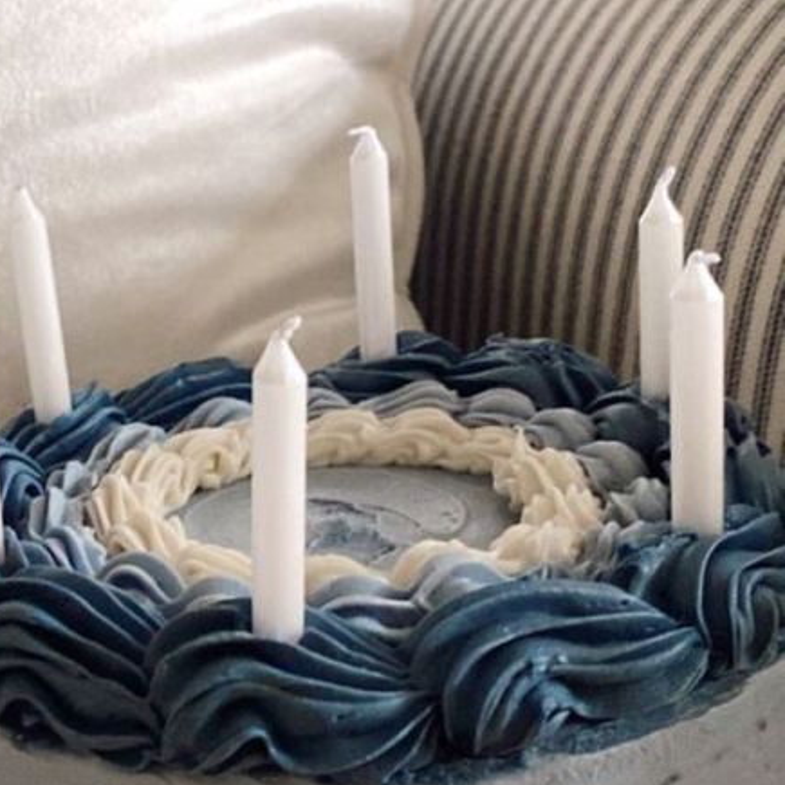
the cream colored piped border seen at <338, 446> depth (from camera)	69.0 cm
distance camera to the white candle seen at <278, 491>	57.9 cm
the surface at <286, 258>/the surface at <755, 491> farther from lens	The surface at <286, 258>
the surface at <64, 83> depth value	80.8 cm
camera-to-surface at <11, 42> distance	80.0 cm
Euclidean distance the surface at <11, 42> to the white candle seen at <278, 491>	25.8 cm
